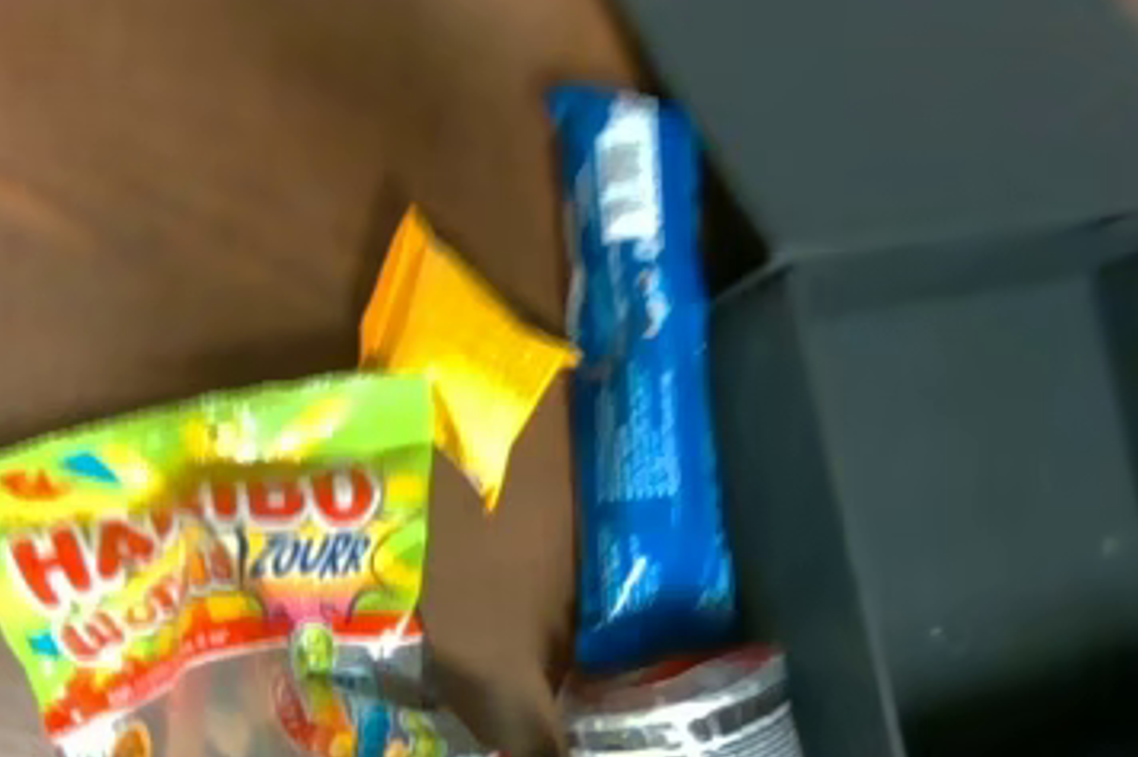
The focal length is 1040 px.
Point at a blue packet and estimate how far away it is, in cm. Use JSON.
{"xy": [650, 557], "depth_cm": 31.8}
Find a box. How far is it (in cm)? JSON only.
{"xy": [1043, 525], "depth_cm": 39.9}
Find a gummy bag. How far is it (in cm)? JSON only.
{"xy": [190, 541], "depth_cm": 28.4}
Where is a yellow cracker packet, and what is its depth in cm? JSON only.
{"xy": [445, 333], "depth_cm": 30.6}
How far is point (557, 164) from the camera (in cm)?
35.8
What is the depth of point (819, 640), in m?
0.305
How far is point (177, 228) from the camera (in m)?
0.323
